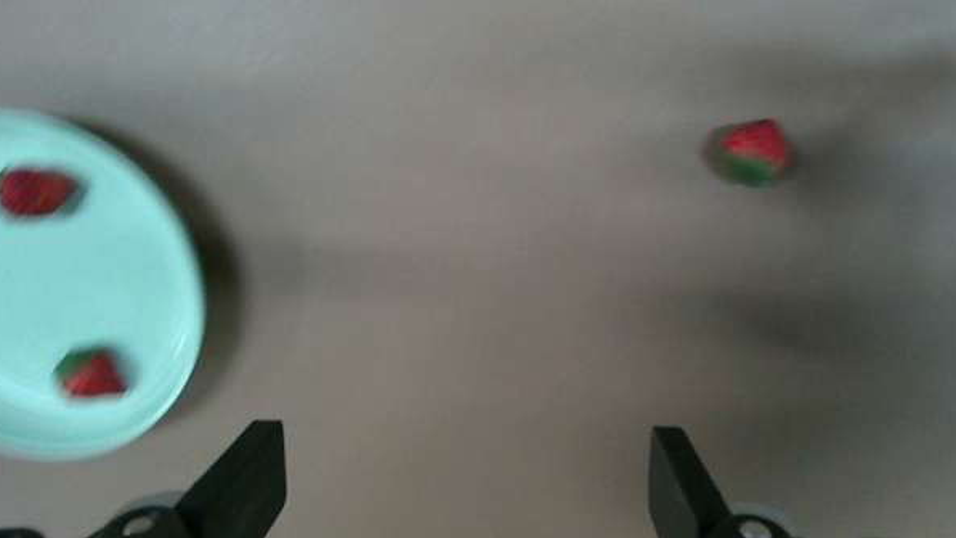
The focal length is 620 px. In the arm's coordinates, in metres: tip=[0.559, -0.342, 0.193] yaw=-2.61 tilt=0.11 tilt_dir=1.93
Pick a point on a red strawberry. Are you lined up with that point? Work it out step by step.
Red strawberry: at (26, 190)
Spot straight below the gripper: (495, 269)
Gap right in the image: about -0.248 m
Gap up in the image: about 0.052 m
Image right, in the arm's axes = (cos(yaw), sin(yaw)) = (cos(-2.61), sin(-2.61)) = (-0.862, -0.507)
Image up, in the arm's axes = (-sin(yaw), cos(yaw)) = (0.507, -0.862)
Move = gap right * image right + gap up * image up = -0.248 * (-0.862, -0.507) + 0.052 * (0.507, -0.862) = (0.240, 0.081) m
Goal = tip + move = (0.559, -0.342) + (0.240, 0.081) = (0.799, -0.261) m
Distance to move = sqrt(0.240^2 + 0.081^2) = 0.253 m
Lined up (within 0.02 m)? 0.253 >= 0.02, so no
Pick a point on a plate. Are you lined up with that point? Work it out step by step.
Plate: at (105, 273)
Spot straight below the gripper: (495, 269)
Gap right in the image: about -0.229 m
Gap up in the image: about 0.000 m
Image right, in the arm's axes = (cos(yaw), sin(yaw)) = (cos(-2.61), sin(-2.61)) = (-0.862, -0.507)
Image up, in the arm's axes = (-sin(yaw), cos(yaw)) = (0.507, -0.862)
Move = gap right * image right + gap up * image up = -0.229 * (-0.862, -0.507) + 0.000 * (0.507, -0.862) = (0.197, 0.116) m
Goal = tip + move = (0.559, -0.342) + (0.197, 0.116) = (0.756, -0.226) m
Distance to move = sqrt(0.197^2 + 0.116^2) = 0.229 m
Lined up (within 0.02 m)? 0.229 >= 0.02, so no
